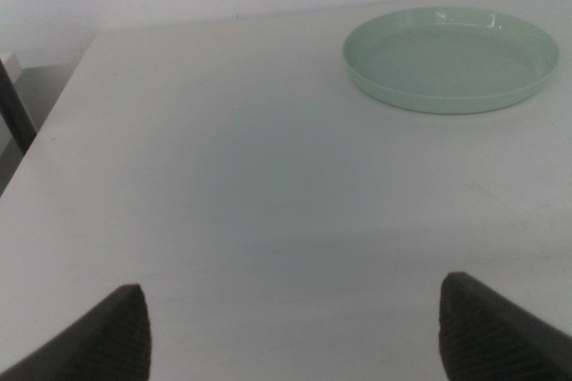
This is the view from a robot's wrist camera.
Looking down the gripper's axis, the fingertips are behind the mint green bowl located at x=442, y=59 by 36.5 centimeters.
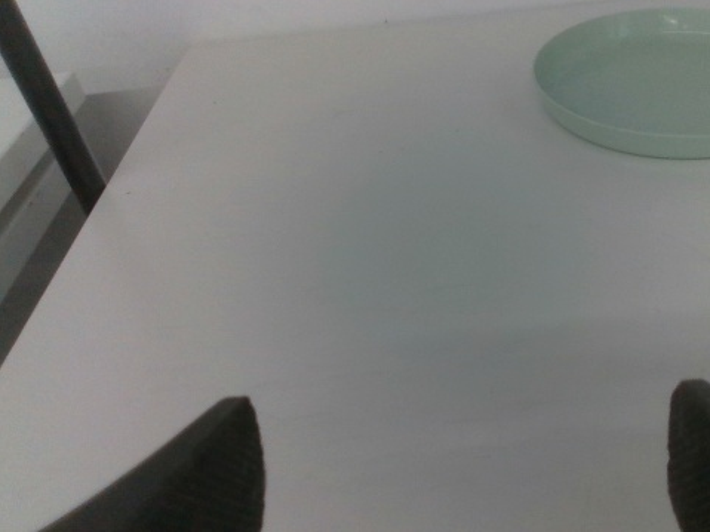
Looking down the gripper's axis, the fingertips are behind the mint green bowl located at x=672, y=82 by 36.5 centimeters.
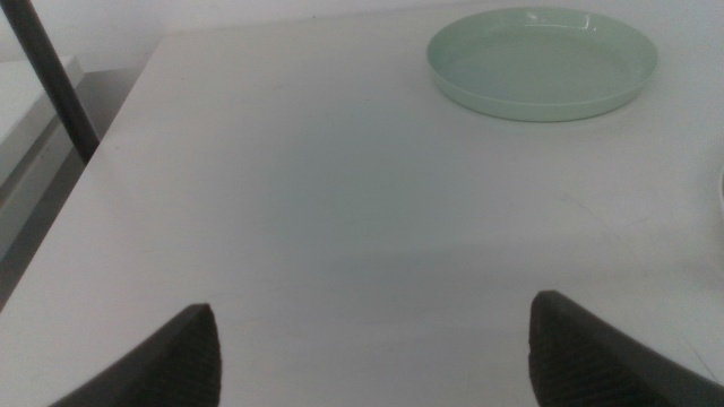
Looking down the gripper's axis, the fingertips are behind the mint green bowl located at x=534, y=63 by 36.5 centimeters.
